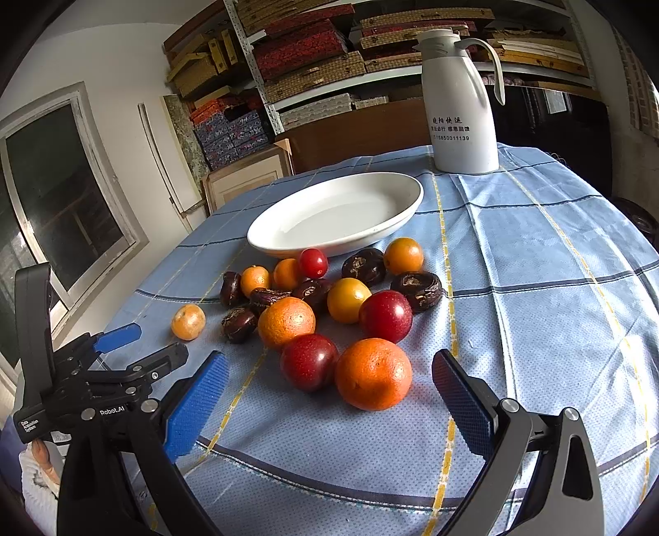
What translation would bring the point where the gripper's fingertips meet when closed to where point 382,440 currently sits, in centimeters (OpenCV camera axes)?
(2.9, 5.7, -0.3)

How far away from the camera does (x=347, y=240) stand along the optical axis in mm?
247

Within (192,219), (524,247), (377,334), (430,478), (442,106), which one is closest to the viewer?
(430,478)

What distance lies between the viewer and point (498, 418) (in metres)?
0.062

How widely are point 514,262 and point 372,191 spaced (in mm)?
274

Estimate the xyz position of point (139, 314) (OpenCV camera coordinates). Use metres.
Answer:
(-0.345, 0.060, 0.357)

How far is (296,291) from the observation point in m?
0.240

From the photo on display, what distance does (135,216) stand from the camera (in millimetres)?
1063

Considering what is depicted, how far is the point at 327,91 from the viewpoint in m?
1.016

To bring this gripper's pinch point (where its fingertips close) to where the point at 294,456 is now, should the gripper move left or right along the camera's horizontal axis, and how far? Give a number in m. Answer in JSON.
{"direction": "left", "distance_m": 0.024}

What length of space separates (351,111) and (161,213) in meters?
1.205

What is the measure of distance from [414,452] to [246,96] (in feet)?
6.346

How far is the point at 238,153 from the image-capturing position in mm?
1400

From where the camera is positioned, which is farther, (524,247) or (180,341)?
(180,341)

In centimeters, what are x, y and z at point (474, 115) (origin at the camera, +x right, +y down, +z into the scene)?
(25.3, -29.2, 32.4)

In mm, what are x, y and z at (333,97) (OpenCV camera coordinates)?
(11, -951, 1063)

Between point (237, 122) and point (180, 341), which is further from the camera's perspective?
point (237, 122)

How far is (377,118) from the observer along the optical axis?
1.046m

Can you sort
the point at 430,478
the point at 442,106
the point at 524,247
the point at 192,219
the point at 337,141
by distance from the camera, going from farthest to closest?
the point at 192,219, the point at 337,141, the point at 442,106, the point at 524,247, the point at 430,478

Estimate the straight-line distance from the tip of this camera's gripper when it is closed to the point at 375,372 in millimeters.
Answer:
26

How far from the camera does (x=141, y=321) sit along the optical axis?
336mm

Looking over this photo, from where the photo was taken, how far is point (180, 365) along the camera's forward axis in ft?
0.533

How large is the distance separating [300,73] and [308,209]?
41.79 inches

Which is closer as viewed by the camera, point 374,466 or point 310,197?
point 374,466

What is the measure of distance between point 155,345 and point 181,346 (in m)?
0.162

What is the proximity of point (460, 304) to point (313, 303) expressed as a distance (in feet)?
0.414

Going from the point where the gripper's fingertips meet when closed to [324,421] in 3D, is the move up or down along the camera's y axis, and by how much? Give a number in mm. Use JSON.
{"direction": "down", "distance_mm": 54}
